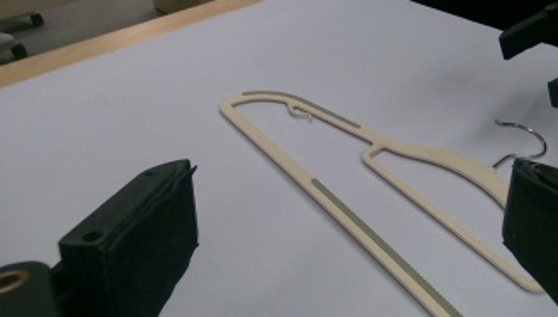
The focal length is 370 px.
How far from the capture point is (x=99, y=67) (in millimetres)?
411

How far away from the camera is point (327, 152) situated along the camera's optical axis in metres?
0.30

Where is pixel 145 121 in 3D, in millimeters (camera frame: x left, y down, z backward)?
(118, -33, -340)

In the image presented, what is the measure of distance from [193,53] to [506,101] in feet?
1.11

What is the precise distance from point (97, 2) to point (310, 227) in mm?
2307

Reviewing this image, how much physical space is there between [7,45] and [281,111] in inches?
67.34

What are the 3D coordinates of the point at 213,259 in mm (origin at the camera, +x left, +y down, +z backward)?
(40, 63, -234)

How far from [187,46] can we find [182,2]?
1.54 m

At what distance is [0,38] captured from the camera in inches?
62.20

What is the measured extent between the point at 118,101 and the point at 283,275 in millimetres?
244

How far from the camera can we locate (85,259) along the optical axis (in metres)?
0.06

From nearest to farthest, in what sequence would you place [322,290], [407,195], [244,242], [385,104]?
[322,290]
[244,242]
[407,195]
[385,104]

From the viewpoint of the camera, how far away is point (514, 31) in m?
0.29

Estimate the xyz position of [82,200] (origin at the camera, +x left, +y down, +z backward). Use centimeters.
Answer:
(13.9, 3.0, -27.5)

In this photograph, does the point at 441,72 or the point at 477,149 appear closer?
the point at 477,149

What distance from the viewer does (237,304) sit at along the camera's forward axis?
8.35 inches

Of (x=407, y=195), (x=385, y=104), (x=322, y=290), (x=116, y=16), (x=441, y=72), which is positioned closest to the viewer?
(x=322, y=290)

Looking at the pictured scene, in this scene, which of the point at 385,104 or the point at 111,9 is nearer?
the point at 385,104

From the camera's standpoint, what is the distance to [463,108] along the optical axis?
1.119ft

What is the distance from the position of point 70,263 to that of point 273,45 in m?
0.41

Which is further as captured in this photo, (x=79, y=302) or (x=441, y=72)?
(x=441, y=72)

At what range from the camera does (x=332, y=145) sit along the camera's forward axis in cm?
30.8

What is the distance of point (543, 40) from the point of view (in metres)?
0.29
